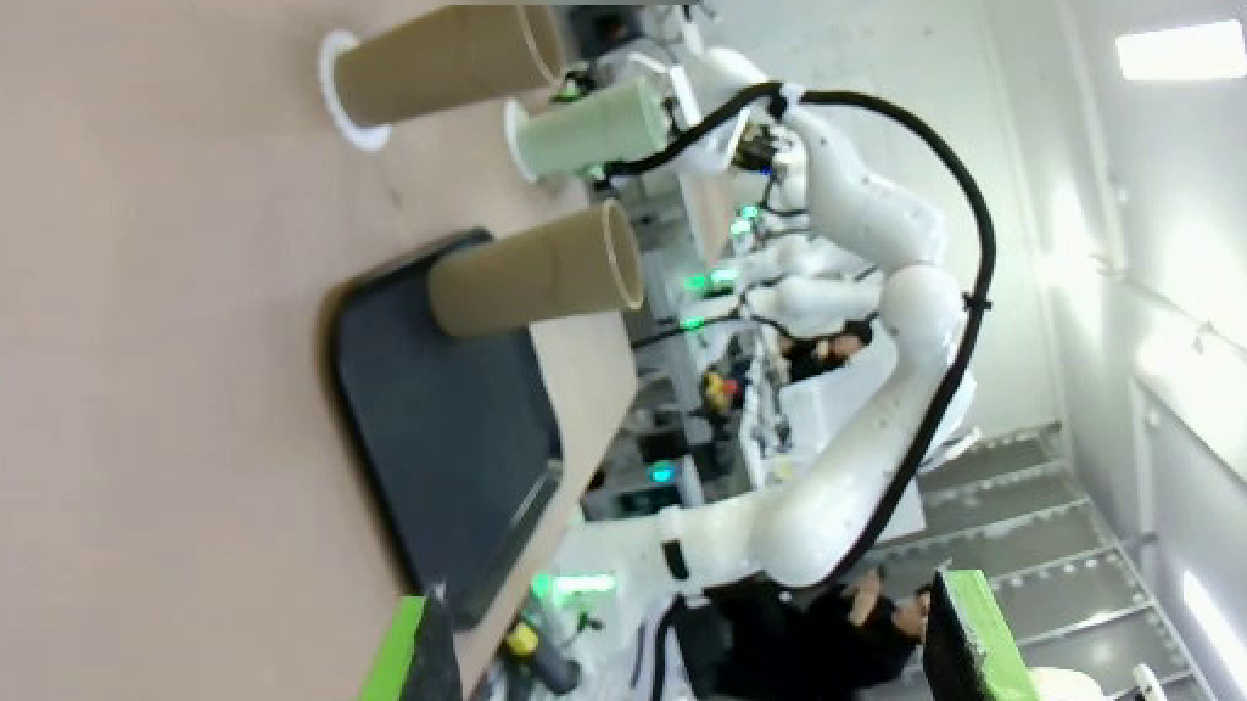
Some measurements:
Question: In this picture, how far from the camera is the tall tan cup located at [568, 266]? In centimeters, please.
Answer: The depth is 66.3 centimeters.

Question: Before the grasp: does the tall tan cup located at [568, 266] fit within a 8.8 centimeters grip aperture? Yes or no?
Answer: Yes

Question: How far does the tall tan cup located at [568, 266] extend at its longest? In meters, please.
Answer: Estimated 0.170 meters.

